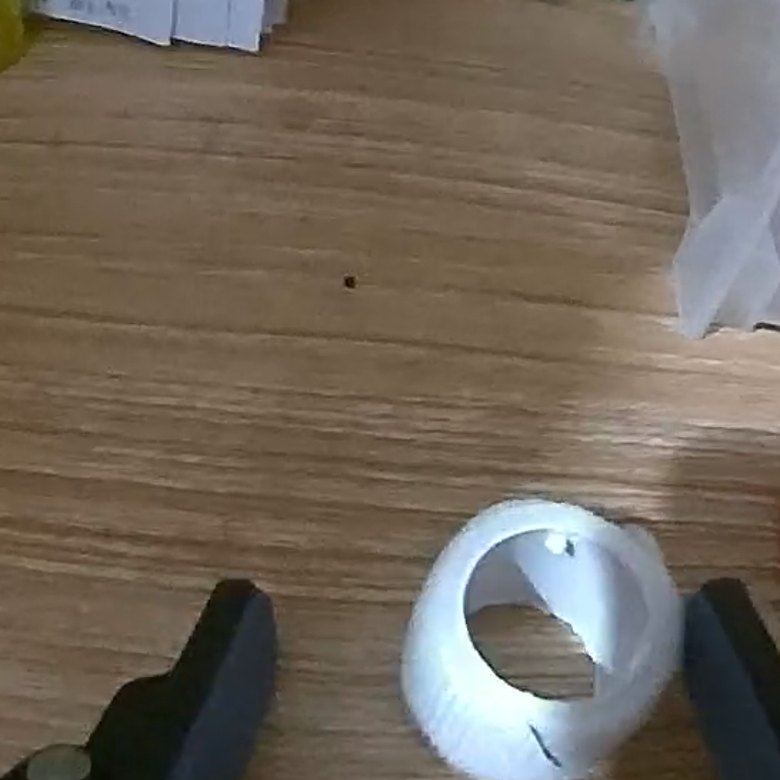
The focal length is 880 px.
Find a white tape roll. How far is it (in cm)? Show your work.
Position in the image: (602, 577)
Edge pixels: (416, 606), (662, 688)
Span in pixels = √((662 − 416)² + (688 − 606)²) = 259 px
Actual span ≈ 3.6 cm
Depth = focal length × actual span ÷ span in pixels = 880 × 3.6 ÷ 259 = 12.2 cm
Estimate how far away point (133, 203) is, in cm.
18.5
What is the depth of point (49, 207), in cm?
18.0
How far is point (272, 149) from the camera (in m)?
0.205
